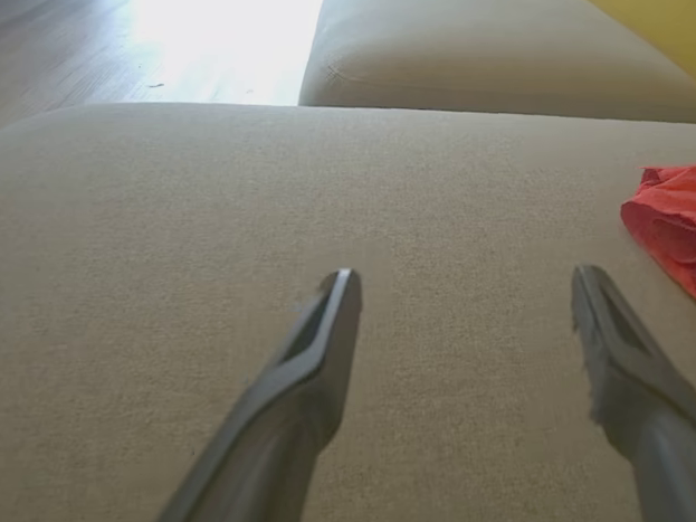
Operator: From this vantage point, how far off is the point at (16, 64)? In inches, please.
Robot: 62.4
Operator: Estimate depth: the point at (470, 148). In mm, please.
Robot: 398
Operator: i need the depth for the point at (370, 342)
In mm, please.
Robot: 250
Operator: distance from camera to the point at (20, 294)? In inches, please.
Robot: 11.2
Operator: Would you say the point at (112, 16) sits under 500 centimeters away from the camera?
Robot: yes
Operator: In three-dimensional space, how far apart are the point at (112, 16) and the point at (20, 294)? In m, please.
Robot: 1.961
